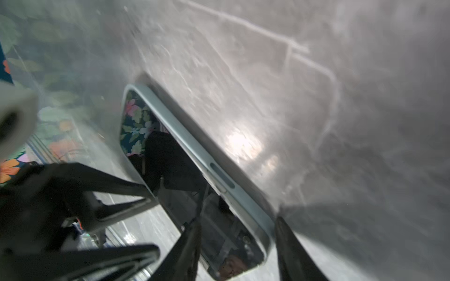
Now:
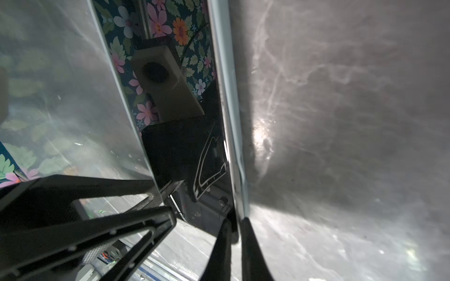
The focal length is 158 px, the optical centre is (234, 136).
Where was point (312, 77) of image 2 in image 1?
[323, 221]
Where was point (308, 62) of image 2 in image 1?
[324, 212]
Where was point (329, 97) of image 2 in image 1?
[330, 238]
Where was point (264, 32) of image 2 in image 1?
[302, 178]
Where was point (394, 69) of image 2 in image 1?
[378, 249]
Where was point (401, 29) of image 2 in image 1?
[390, 233]
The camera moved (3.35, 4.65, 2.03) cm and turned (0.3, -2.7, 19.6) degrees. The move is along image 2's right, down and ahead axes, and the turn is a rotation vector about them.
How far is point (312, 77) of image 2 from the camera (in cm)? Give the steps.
Same point in image 1: (323, 221)
Lens distortion: small, but non-square pixels can throw off triangulation
Depth: about 6.3 cm
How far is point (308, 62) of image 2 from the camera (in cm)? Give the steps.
Same point in image 1: (324, 212)
Lens distortion: small, but non-square pixels can throw off triangulation
Depth: about 6.2 cm
